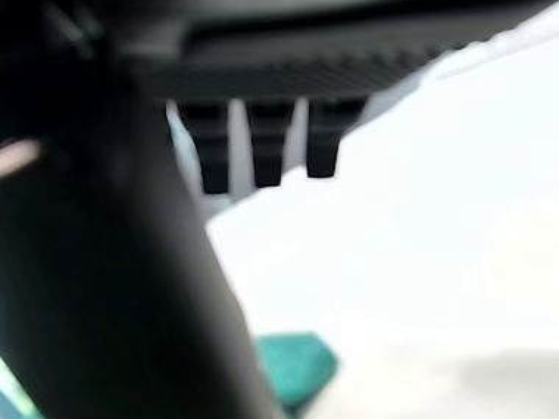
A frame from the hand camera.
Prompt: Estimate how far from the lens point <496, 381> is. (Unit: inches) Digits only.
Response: 8.4

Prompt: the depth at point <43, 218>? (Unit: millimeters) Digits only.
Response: 48

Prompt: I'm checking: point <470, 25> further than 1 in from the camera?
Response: Yes.

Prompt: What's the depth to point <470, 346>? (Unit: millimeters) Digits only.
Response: 249

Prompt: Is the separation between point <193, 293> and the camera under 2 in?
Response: No.

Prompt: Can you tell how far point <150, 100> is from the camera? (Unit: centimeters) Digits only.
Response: 5.9

